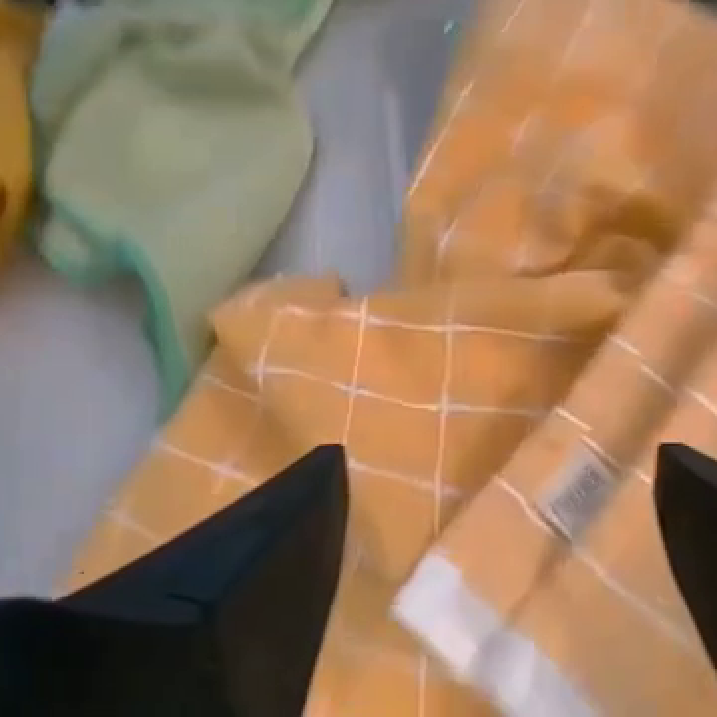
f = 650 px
estimated 3D distance, the small white tag seen at column 582, row 488 to the pale green towel seen at column 176, row 146 ... 0.252 m
the small white tag seen at column 582, row 488 width, estimated ... 0.017 m
longest side of the small white tag seen at column 582, row 488 ... 0.027 m
